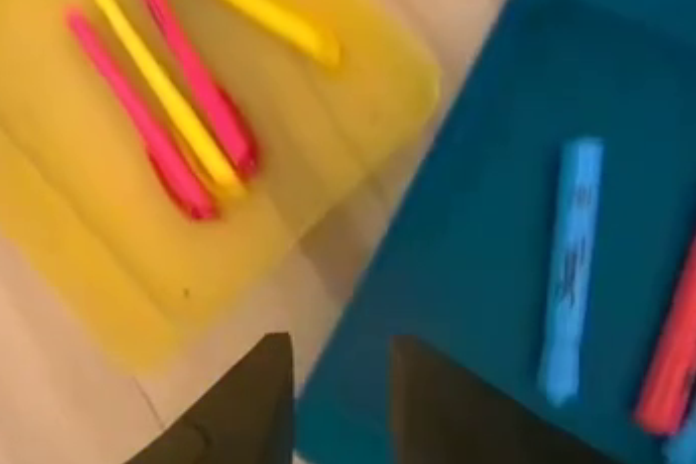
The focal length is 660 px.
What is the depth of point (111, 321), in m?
0.356
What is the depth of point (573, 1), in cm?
31.0
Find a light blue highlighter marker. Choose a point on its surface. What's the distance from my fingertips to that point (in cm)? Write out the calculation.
Where the fingertips would meet: at (346, 361), depth ≈ 10.9 cm
Light blue highlighter marker: at (582, 152), depth ≈ 29.9 cm
Forward = object depth - fingertip depth = 29.9 - 10.9 = 19.0 cm
Right of the fingertips ≈ 12.7 cm
Down from the fingertips ≈ -6.3 cm
Total distance = √(forward² + right² + down²) = √(19.0² + 12.7² + (-6.3)²) = 23.7 cm
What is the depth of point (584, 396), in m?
0.315
